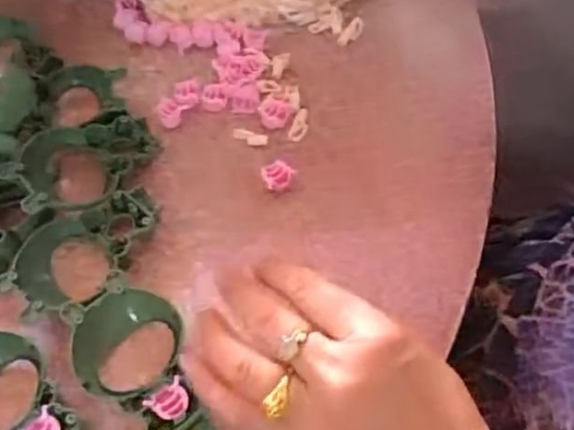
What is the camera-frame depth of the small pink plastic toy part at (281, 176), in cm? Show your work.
Opposite edges: (264, 185), (295, 170)
Physical span across the line of sight ≈ 2.3 cm
Span in the image = sqrt((295 - 264)^2 + (185 - 170)^2) = 34 px
Focal length ≈ 610 px
Depth = focal length * physical span / span in the image = 610 * 2.3 / 34 = 41.3 cm
